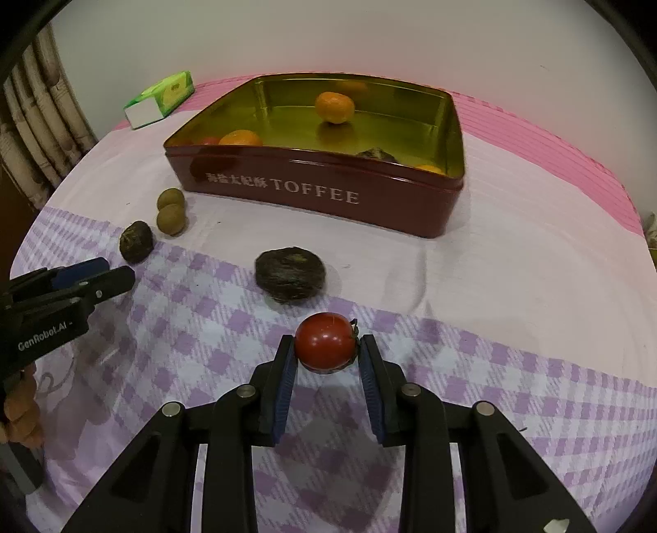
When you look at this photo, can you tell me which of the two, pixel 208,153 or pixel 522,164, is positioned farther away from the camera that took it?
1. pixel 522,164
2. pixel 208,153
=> 1
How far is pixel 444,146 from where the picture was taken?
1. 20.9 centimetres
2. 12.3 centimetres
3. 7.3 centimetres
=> 1
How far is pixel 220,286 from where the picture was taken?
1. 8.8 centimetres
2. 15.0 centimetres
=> 2
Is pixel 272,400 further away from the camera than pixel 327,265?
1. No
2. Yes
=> 1
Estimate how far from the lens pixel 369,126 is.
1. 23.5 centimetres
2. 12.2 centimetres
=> 1
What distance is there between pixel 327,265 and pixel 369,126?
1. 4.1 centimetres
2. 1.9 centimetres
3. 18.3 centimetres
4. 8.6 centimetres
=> 3
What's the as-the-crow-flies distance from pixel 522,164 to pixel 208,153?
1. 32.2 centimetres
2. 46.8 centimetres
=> 1
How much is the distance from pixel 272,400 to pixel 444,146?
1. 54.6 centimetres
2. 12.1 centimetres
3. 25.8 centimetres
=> 3
